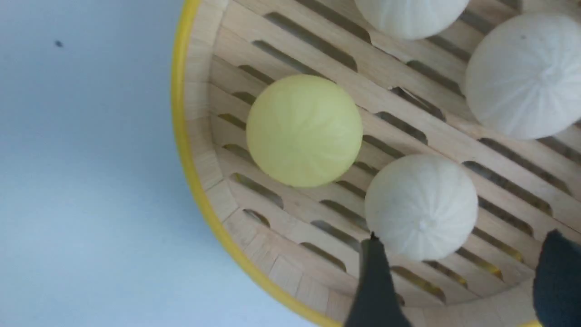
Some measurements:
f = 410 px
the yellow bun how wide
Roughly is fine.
0.05 metres.
